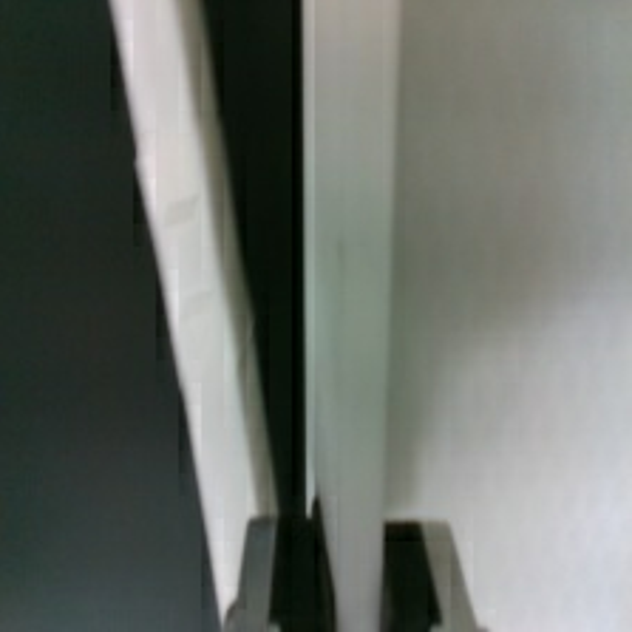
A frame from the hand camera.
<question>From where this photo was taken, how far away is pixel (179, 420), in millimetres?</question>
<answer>199 mm</answer>
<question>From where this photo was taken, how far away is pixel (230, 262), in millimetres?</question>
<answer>163 mm</answer>
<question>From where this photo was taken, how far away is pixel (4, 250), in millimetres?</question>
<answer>195 mm</answer>
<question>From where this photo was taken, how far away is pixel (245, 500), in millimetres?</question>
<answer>171 mm</answer>
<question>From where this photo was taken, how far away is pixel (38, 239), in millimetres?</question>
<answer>193 mm</answer>
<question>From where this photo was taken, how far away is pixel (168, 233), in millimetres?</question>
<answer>158 mm</answer>
